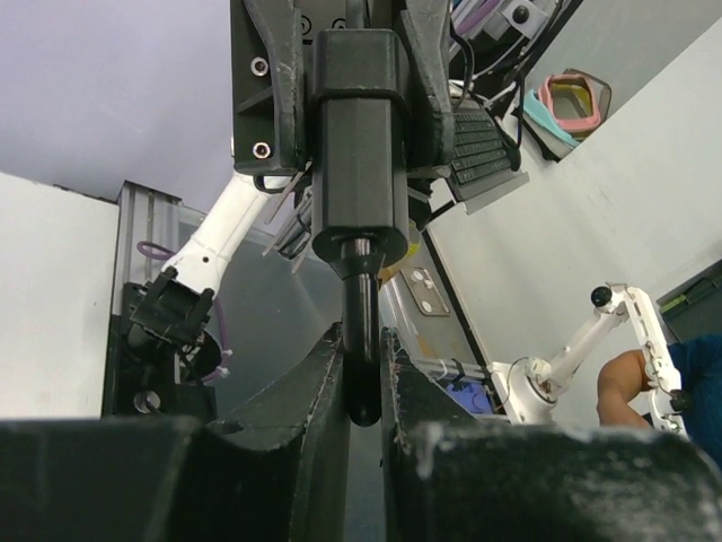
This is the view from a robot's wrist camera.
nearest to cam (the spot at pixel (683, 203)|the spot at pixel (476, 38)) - The spot at pixel (476, 38)
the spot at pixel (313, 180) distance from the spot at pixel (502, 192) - 81 centimeters
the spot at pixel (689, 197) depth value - 201 centimeters
